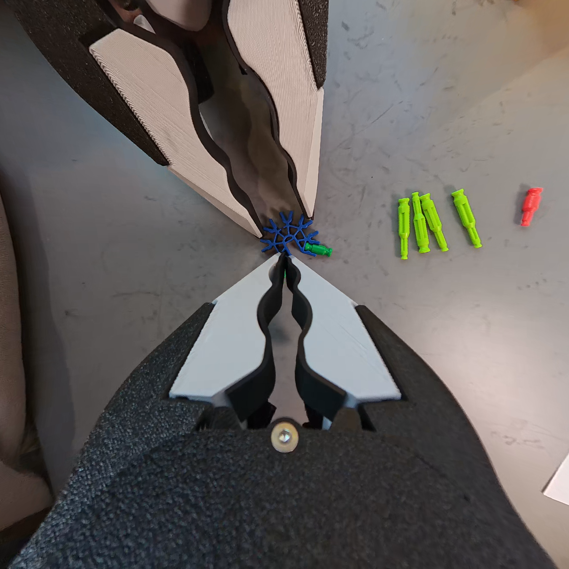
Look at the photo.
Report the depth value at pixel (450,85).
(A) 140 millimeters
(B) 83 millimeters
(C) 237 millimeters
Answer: A
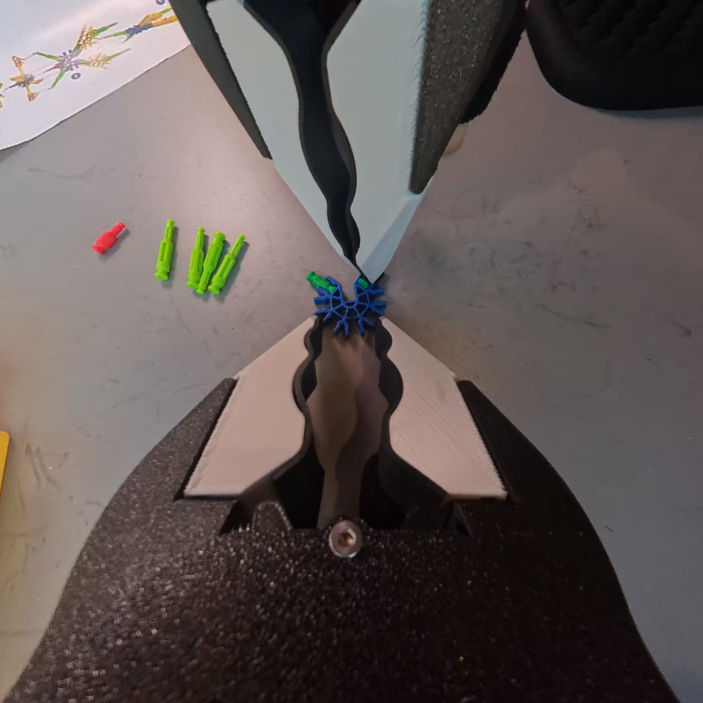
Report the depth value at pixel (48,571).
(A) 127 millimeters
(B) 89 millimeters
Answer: A
